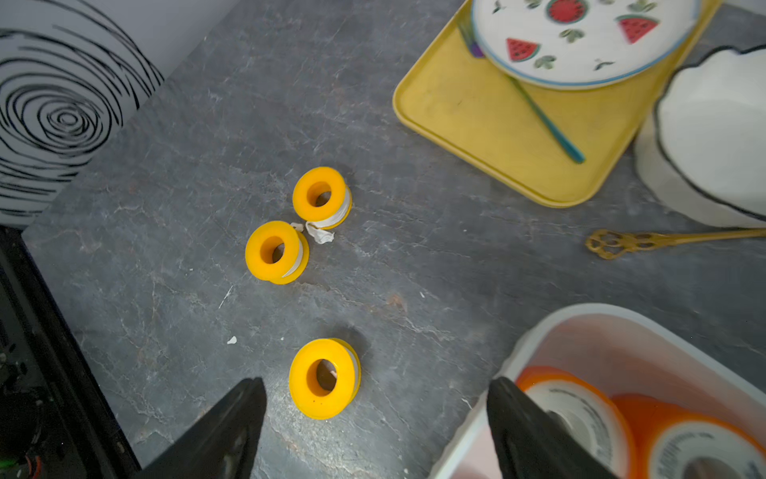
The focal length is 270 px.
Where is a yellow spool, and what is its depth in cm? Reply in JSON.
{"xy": [320, 403], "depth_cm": 22.0}
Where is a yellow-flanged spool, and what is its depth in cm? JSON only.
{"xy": [269, 268], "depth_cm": 26.2}
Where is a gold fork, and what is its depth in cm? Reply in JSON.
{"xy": [607, 243], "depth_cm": 23.2}
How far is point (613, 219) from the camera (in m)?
0.237
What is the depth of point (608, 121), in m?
0.257
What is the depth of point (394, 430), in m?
0.227
